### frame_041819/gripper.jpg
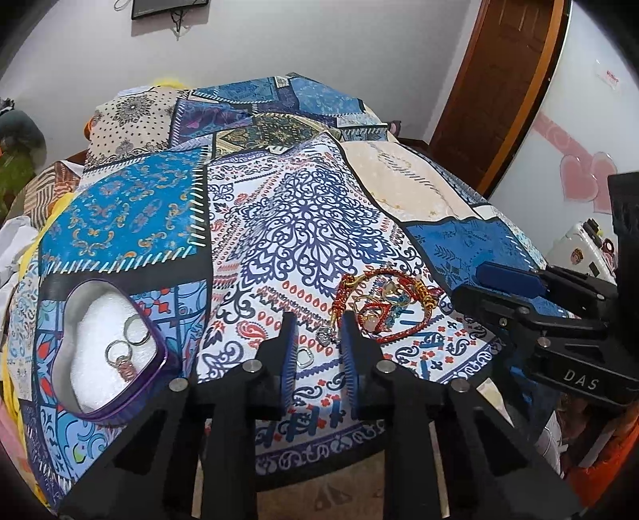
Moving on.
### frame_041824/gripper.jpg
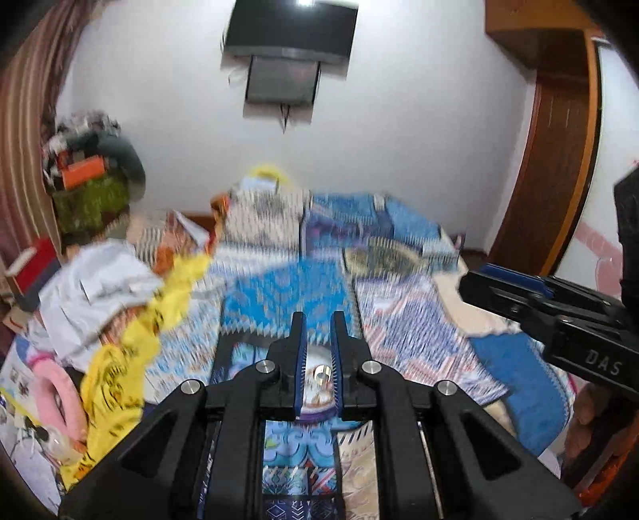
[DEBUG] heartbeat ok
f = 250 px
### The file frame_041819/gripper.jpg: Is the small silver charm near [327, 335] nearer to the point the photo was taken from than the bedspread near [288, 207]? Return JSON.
{"result": true}

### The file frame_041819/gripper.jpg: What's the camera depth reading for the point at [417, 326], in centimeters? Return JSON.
{"result_cm": 13.6}

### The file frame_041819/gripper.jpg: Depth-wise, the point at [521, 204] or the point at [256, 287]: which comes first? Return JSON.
{"result": "point at [256, 287]"}

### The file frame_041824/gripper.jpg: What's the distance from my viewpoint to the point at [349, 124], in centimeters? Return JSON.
{"result_cm": 137.1}

